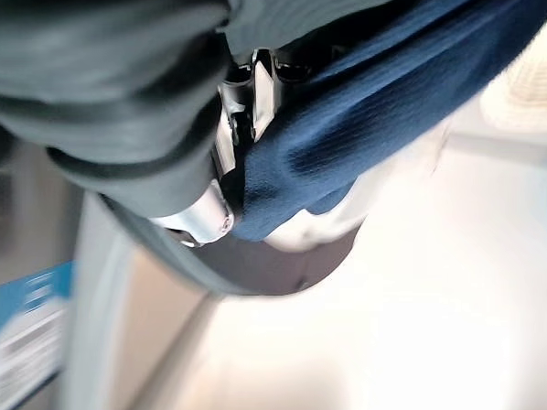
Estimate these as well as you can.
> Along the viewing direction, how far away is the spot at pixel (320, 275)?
It's roughly 23.1 centimeters from the lens.
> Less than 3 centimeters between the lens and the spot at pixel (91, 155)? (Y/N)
N.
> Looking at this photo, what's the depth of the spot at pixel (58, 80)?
Roughly 4.5 centimeters.
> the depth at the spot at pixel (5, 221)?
14.5 centimeters, roughly.
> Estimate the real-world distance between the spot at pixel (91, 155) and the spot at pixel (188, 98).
Close to 2.4 centimeters.
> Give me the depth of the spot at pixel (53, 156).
The camera is 6.3 centimeters from the spot at pixel (53, 156).
